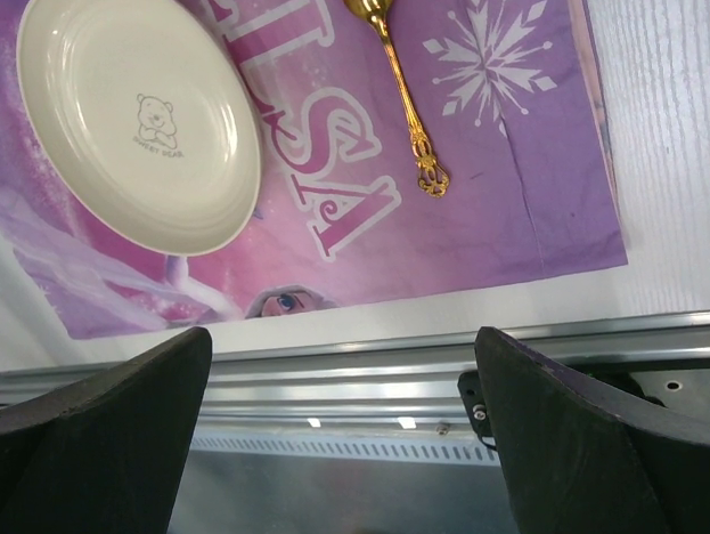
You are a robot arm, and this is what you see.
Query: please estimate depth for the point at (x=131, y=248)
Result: 41.9 cm
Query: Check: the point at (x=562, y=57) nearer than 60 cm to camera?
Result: yes
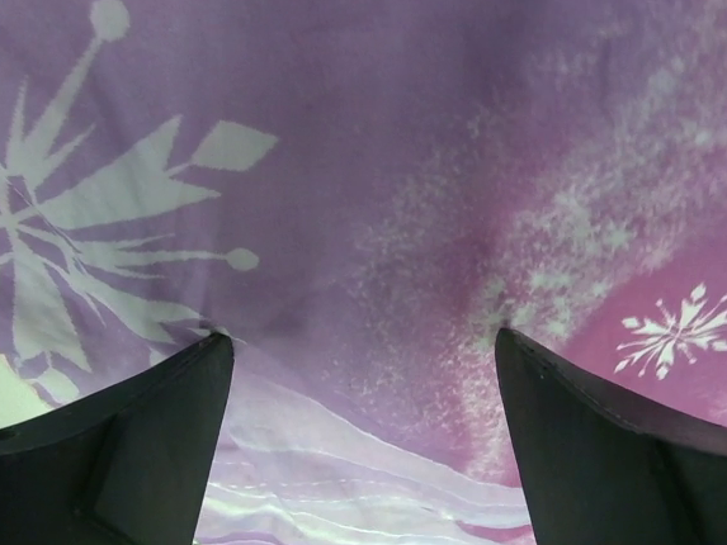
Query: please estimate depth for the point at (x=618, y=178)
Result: 11.7 cm
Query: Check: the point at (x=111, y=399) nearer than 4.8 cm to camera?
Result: no
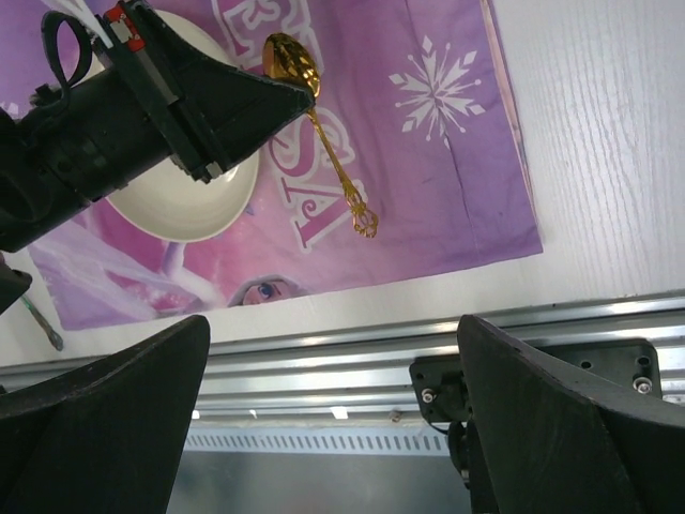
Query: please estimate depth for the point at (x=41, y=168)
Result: 21.5 cm
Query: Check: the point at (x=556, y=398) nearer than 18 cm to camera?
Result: yes
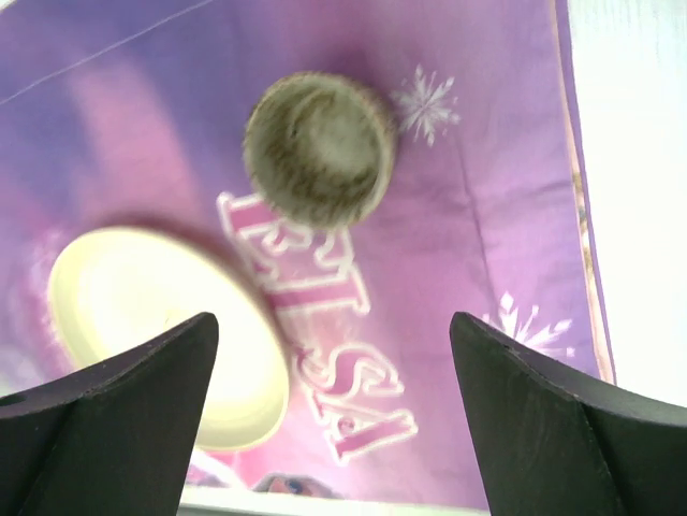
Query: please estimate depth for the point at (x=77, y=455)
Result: 7.0 cm
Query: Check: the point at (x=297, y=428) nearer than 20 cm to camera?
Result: no
